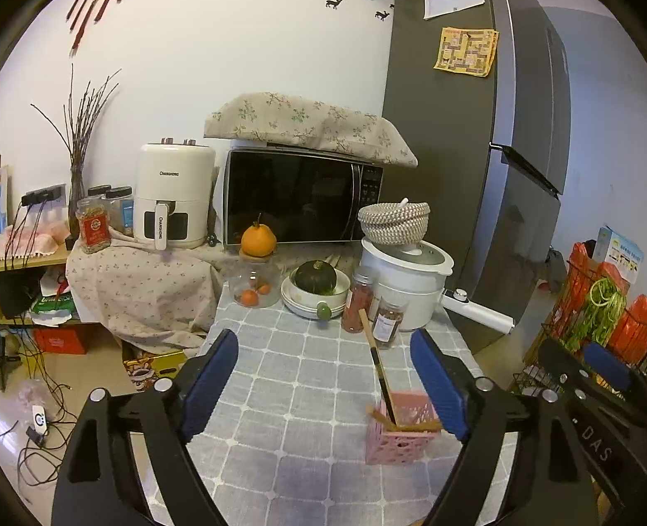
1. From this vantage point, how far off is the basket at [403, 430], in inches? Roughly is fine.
10
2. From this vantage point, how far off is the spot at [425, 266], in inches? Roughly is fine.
20
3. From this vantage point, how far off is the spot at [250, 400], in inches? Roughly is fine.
14
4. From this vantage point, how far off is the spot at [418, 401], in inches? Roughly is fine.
12
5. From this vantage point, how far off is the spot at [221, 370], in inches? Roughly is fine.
4
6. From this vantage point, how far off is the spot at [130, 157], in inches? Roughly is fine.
25
